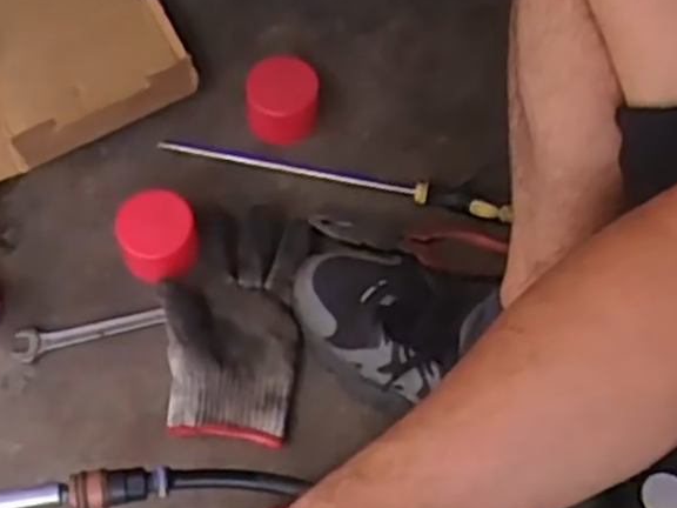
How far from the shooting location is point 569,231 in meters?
0.557

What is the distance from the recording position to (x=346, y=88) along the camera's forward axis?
90.2 cm

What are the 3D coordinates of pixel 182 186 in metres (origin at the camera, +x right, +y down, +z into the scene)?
(-0.142, -0.062, 0.833)

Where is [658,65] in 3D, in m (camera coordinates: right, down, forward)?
(0.155, -0.093, 0.465)

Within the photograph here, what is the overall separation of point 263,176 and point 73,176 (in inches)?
7.06

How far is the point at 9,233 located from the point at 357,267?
0.318m

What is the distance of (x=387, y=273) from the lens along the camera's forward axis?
29.46 inches

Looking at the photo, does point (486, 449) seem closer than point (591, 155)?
Yes

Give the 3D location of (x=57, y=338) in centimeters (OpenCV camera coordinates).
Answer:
(-23.7, 7.1, 76.3)

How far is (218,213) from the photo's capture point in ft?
2.691

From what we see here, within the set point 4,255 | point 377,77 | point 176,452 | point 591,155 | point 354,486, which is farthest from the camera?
point 377,77

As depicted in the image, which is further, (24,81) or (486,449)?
(24,81)

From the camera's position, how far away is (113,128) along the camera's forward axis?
842mm

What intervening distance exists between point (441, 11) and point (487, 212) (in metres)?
0.246

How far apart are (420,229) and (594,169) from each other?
316 millimetres

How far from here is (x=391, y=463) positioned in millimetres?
413

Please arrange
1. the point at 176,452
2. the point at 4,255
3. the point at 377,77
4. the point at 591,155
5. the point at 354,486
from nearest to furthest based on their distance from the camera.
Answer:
the point at 354,486
the point at 591,155
the point at 176,452
the point at 4,255
the point at 377,77

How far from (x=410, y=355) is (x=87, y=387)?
0.267 meters

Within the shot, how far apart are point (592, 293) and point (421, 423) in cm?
9.5

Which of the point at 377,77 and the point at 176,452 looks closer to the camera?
the point at 176,452

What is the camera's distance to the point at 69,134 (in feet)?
2.632

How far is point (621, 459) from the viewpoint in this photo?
42.9cm

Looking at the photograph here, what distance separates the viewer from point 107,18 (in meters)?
0.928
